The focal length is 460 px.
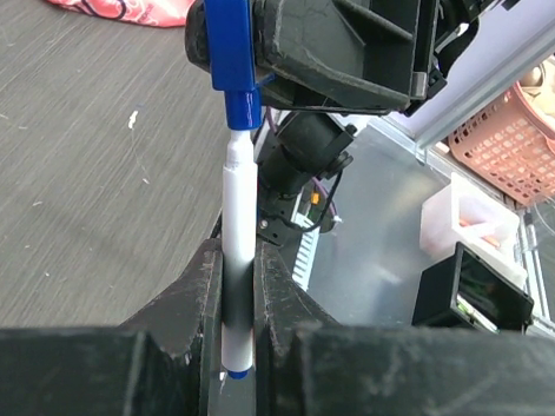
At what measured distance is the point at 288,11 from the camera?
0.102 m

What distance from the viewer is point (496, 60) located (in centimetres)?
76.4

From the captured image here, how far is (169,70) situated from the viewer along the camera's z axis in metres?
0.645

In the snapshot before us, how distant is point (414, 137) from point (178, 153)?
0.506 m

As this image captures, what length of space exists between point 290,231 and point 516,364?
573 mm

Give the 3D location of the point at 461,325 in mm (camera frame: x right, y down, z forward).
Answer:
(225, 145, 587)

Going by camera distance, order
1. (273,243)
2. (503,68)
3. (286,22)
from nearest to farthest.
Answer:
(286,22), (273,243), (503,68)

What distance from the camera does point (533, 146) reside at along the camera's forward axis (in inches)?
33.82

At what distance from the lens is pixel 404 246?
2.368ft

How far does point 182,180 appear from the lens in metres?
0.560

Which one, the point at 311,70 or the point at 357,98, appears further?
the point at 357,98

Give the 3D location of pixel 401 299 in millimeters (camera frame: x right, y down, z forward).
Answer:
(171, 127, 658)

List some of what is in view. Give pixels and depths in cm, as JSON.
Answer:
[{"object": "white pen", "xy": [239, 220], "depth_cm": 12.2}, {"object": "blue cap", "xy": [230, 37], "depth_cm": 10.1}]

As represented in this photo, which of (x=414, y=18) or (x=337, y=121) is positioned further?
(x=337, y=121)

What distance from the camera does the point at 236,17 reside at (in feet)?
0.323

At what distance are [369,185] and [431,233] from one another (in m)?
0.120

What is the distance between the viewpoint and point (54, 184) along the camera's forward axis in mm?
466

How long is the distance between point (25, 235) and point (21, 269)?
0.036 meters
